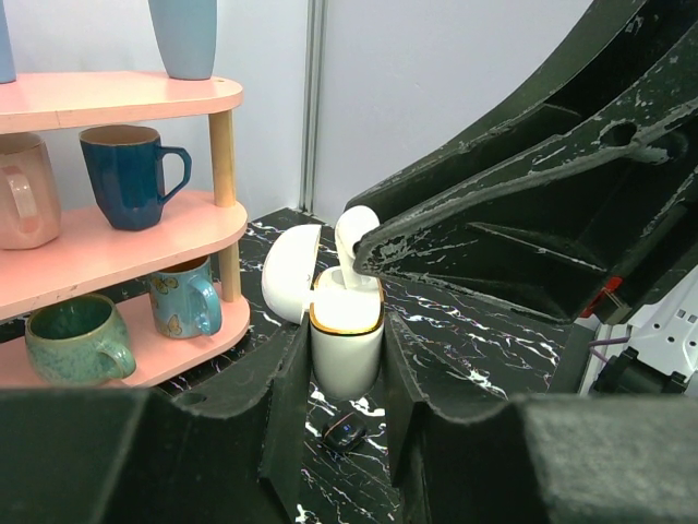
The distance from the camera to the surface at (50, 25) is 542 mm.
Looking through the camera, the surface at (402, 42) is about 819 mm away.
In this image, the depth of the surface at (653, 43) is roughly 129 mm.
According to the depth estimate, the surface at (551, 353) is 703 mm from the camera.
